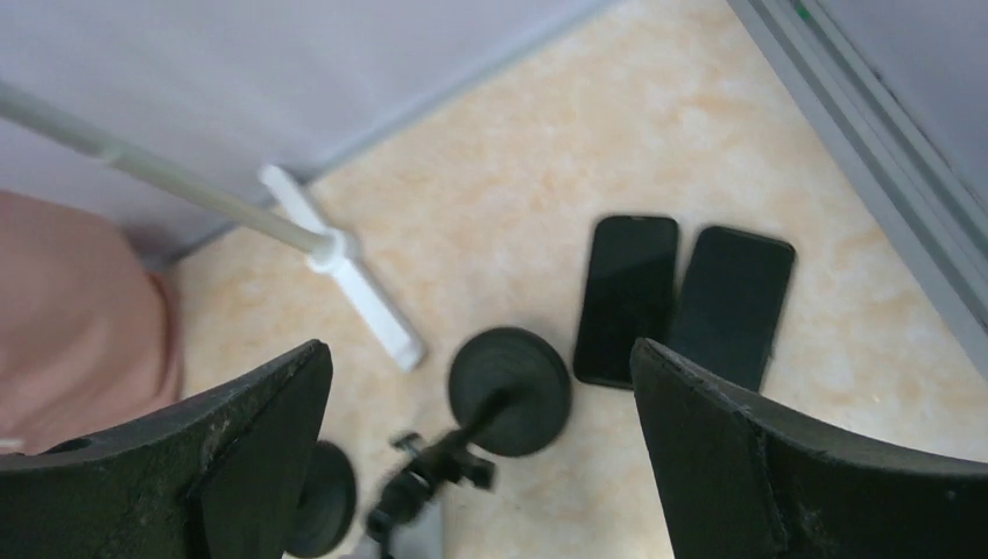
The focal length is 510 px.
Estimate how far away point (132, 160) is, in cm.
38.1
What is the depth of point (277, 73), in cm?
55.4
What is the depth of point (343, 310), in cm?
57.1
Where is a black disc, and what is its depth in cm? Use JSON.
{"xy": [509, 360], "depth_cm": 44.7}
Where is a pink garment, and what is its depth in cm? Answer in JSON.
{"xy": [91, 352], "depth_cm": 56.2}
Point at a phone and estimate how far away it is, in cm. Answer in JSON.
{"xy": [629, 302], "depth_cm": 42.2}
